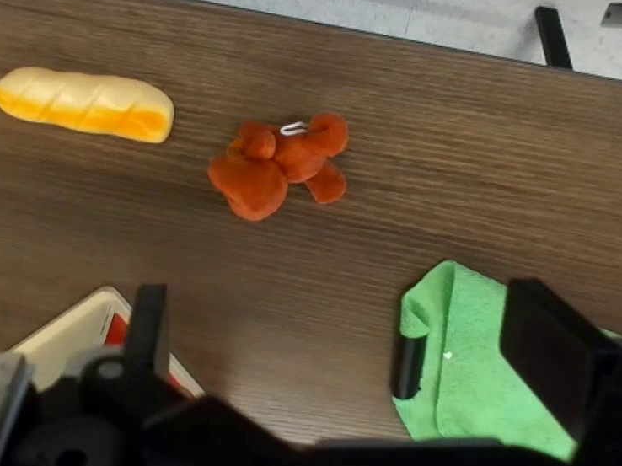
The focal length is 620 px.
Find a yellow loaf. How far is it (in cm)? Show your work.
Pixel: (83, 102)
Edge pixels: (79, 131), (88, 74)
Size in pixels = sqrt((88 - 79)**2 + (131 - 74)**2) = 58 px
True size ~ 3.2 cm
Distance = focal length * true size / size in pixels = 620 * 3.2 / 58 = 34.2 cm
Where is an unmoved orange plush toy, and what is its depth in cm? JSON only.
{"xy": [273, 158], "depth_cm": 33.2}
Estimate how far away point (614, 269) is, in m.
0.388
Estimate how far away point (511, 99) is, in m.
0.355
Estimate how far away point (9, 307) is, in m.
0.423
